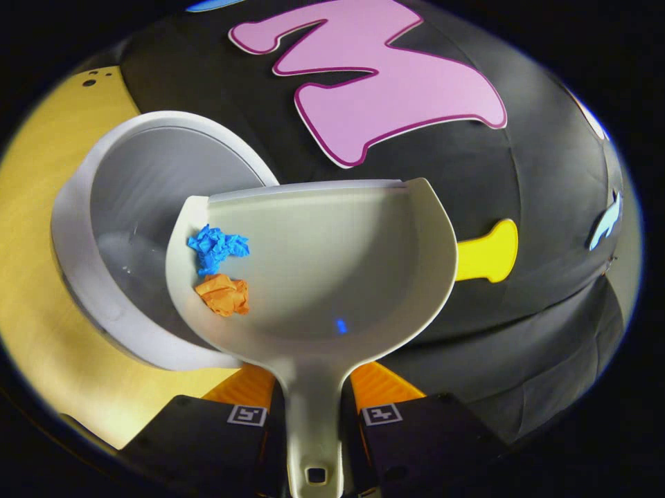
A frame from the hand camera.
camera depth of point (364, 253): 15.6cm.
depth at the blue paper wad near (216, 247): 15.4cm.
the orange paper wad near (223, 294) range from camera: 13.9cm.
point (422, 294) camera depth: 13.1cm.
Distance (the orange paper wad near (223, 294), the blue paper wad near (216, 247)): 4.3cm.
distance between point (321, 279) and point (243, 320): 6.5cm.
